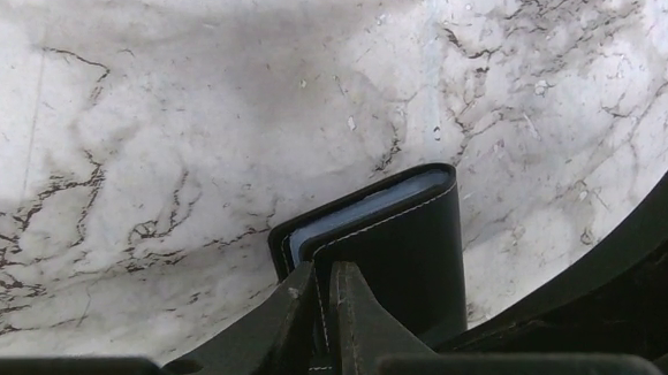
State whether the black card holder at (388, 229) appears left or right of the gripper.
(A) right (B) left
A
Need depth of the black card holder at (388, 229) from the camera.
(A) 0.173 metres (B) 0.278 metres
A
